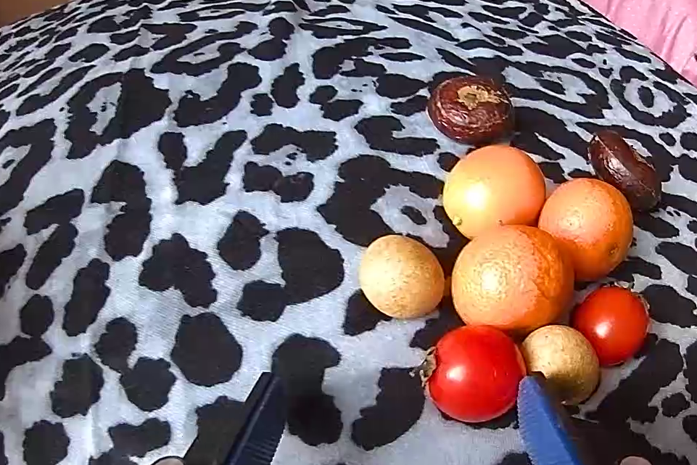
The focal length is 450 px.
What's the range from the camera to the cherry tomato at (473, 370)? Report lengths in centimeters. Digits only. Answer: 12.3
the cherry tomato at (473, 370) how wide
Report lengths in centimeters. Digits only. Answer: 2.9
